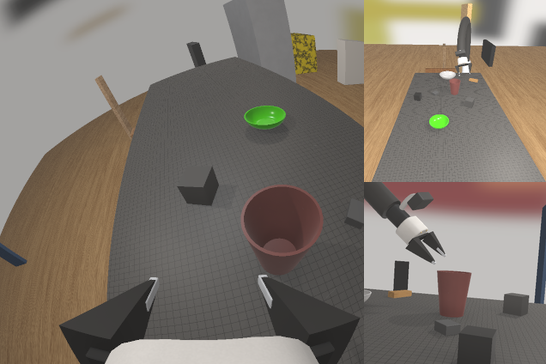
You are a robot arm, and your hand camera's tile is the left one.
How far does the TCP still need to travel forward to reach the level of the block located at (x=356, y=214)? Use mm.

Around 96 mm

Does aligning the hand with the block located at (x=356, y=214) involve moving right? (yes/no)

Yes

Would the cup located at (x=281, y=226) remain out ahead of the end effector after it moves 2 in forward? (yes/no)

Yes

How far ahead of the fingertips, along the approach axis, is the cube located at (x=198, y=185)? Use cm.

Around 18.0 cm

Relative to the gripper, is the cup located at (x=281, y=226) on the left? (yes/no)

No

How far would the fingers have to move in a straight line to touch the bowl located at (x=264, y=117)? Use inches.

Around 17.5 in

